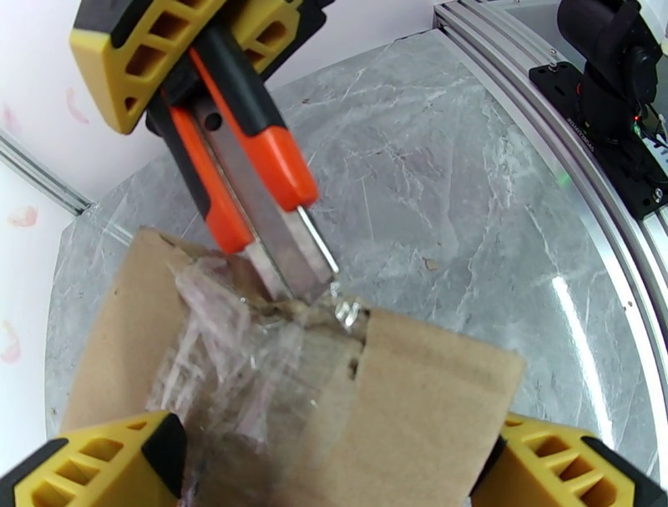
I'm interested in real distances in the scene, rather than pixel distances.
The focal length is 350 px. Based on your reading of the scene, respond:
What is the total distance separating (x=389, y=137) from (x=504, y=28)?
0.252 m

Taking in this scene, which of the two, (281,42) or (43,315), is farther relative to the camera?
(43,315)

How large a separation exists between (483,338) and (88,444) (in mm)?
226

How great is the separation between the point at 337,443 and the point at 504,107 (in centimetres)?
33.2

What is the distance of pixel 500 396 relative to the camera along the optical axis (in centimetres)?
6.3

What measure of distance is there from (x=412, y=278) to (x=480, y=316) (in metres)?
0.058

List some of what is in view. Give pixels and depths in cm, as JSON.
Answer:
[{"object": "knife", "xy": [251, 167], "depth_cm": 8.4}]

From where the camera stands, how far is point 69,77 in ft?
1.180

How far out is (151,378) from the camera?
96 mm

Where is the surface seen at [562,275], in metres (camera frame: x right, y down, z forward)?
(0.170, 0.010, 0.209)

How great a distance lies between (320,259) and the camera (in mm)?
81

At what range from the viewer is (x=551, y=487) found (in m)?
0.046

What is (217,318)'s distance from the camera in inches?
3.69

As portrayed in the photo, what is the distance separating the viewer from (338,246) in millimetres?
286

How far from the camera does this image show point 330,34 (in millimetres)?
410

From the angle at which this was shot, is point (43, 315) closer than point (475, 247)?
No

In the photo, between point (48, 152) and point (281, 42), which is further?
point (48, 152)

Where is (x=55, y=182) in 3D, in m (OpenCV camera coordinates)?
(-0.512, -0.150, 0.494)
